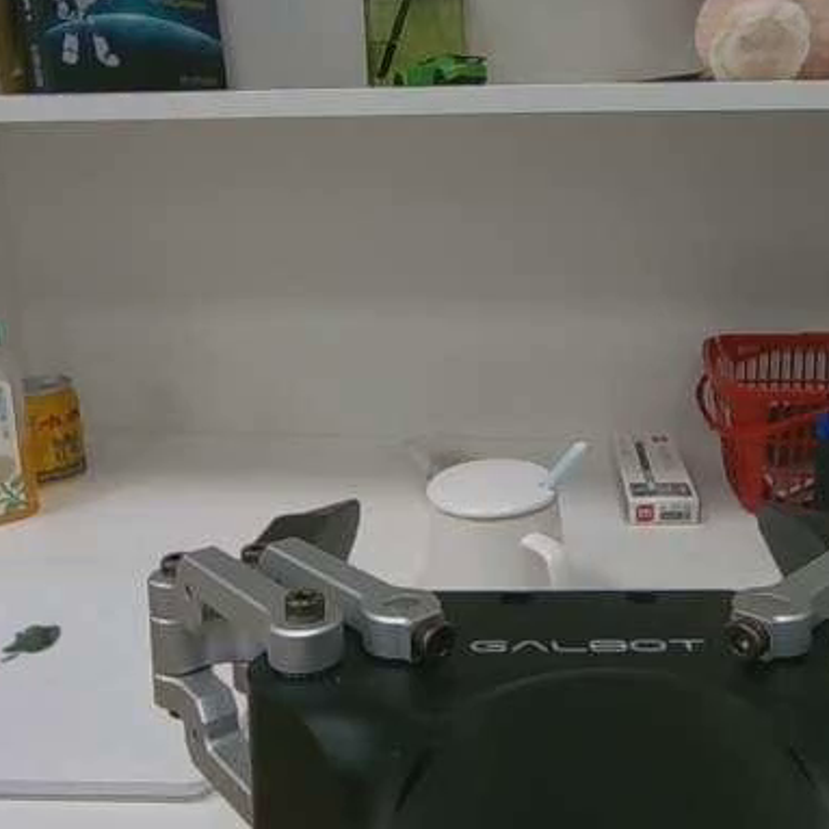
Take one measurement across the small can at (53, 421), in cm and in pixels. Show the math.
Physical size ≈ 9.4 cm
Edges: (50, 378), (59, 479)
Apparent size = √((59 - 50)² + (479 - 378)²) = 101 px
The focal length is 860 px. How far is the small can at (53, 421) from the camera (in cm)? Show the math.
Depth = focal length · physical size / apparent size = 860 · 9.4 / 101 = 80.0 cm
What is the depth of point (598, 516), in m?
0.714
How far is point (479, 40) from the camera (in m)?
0.794
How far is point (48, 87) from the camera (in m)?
0.645
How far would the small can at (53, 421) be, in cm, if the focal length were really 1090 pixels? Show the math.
Depth = focal length · physical size / apparent size = 1090 · 9.4 / 101 = 101.4 cm
